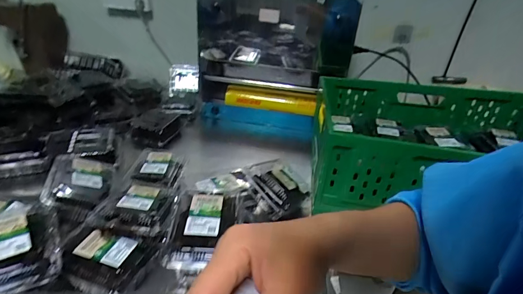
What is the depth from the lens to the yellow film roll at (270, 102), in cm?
118.0
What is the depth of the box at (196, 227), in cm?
57.4
